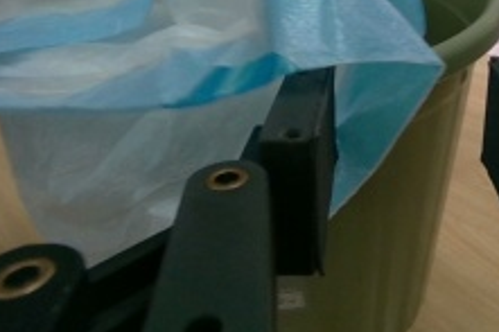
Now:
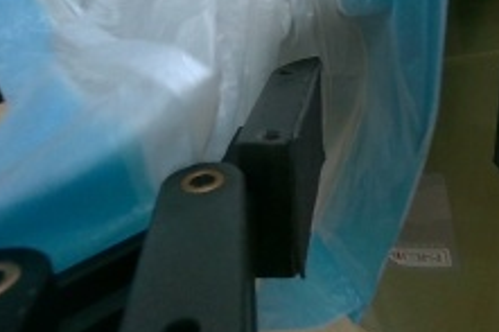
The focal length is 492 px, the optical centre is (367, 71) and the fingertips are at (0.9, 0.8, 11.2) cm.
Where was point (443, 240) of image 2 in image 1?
[299, 287]
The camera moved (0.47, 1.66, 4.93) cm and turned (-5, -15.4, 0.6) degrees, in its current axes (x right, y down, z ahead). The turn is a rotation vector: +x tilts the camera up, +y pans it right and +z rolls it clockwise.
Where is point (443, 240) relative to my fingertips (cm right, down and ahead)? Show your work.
Same point in image 1: (299, 287)
Lens distortion: small
Without the rotation = (299, 287) rotated by (5, 15.4, -0.6) degrees = (434, 237)
Disparity in x = 434 - 443 = -9 px, too small to triangulate
Depth by eye ≈ 16.6 cm
Right of the camera = (x - centre x) × depth / focal length = (443 - 367) × 16.6 / 492 = 2.6 cm
Down from the camera = (y - centre y) × depth / focal length = (240 - 71) × 16.6 / 492 = 5.7 cm
Offset = (right, down, depth) - fingertips = (2.6, 5.7, 16.6) - (0.9, 0.8, 11.2) = (1.7, 4.9, 5.4) cm
Between the fingers? no
